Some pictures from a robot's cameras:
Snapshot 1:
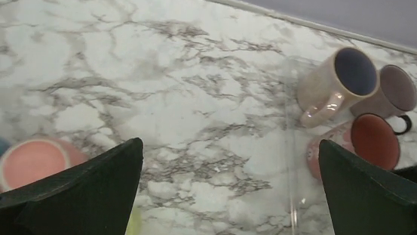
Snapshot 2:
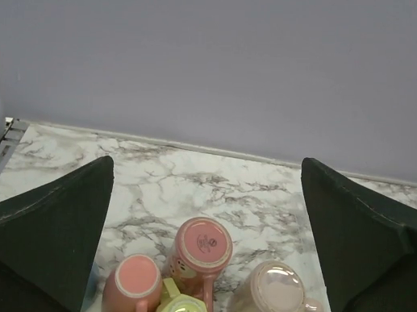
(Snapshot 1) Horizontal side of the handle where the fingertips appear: left
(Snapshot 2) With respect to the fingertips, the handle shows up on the right side of the frame.
